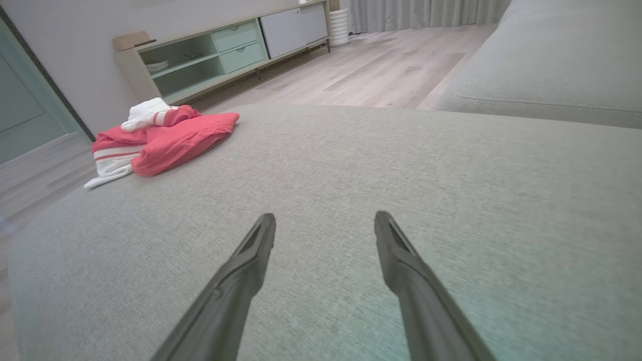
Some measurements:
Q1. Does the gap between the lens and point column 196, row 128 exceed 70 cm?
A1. No

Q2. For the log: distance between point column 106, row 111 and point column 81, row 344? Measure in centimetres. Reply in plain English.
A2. A straight line from point column 106, row 111 to point column 81, row 344 would be 212.7 cm long.

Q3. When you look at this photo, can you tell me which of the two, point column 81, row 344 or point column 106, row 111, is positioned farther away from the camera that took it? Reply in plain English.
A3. Of point column 81, row 344 and point column 106, row 111, the camera is farther from point column 106, row 111.

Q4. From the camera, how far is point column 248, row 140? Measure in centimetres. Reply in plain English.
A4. Point column 248, row 140 has a depth from the camera of 34.0 cm.

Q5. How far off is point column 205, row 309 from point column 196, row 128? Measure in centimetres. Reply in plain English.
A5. Straight-line distance, point column 196, row 128 to point column 205, row 309: 32.4 cm.

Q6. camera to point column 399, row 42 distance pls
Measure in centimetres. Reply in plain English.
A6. The depth of point column 399, row 42 is 254.6 cm.

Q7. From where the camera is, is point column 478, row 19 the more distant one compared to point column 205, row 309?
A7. Yes

